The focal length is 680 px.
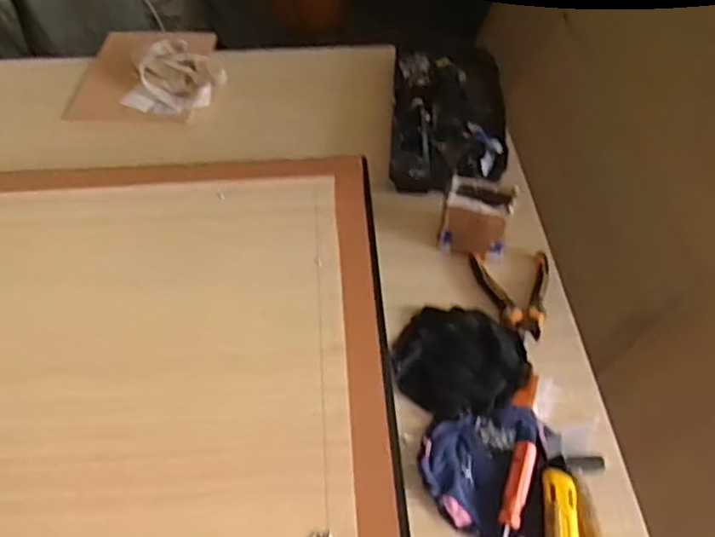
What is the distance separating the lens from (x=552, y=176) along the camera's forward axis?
186.6 centimetres

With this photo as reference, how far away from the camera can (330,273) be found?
2.748ft

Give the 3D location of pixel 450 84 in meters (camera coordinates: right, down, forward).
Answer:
(0.156, -0.307, 1.144)

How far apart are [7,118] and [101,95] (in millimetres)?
154

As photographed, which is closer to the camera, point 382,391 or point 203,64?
point 382,391

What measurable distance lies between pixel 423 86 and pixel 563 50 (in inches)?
35.44

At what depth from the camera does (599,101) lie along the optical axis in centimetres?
174.6

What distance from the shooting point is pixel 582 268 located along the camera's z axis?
1718 mm

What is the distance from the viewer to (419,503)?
696 millimetres

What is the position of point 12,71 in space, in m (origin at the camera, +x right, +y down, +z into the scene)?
(-0.588, -0.336, 1.166)

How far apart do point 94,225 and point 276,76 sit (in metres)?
0.434

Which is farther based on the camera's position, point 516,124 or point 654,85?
point 516,124

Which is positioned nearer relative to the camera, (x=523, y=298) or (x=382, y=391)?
(x=382, y=391)

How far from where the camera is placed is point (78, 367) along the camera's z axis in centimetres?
77.9

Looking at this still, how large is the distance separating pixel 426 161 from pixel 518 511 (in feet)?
1.768

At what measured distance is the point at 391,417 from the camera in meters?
0.710

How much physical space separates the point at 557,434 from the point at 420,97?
0.592 metres

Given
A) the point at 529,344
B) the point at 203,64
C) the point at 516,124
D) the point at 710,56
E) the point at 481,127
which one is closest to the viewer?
the point at 529,344

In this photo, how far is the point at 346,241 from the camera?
34.19 inches

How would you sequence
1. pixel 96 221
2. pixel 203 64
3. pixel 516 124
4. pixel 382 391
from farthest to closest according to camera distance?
pixel 516 124, pixel 203 64, pixel 96 221, pixel 382 391

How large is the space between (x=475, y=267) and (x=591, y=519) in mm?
339

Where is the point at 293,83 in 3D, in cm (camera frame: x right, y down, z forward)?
(-11.1, -31.9, 117.8)

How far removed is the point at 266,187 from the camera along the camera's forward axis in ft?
3.118
